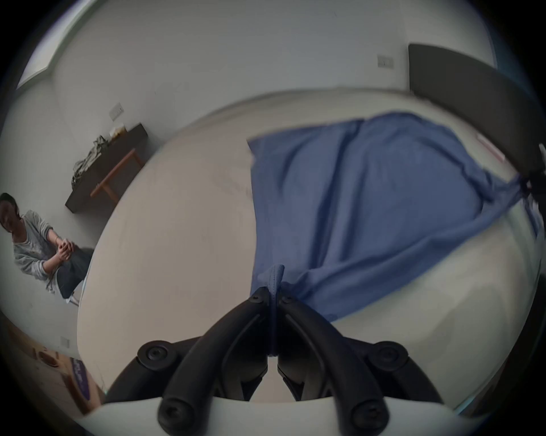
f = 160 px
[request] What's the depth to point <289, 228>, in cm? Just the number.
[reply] 21
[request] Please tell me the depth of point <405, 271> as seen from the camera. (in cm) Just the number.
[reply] 13
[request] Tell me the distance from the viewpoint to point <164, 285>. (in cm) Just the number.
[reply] 22
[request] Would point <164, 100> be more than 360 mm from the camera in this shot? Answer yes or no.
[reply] yes
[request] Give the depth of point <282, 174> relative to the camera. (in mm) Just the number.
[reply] 287
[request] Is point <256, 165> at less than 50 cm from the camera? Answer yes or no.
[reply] yes
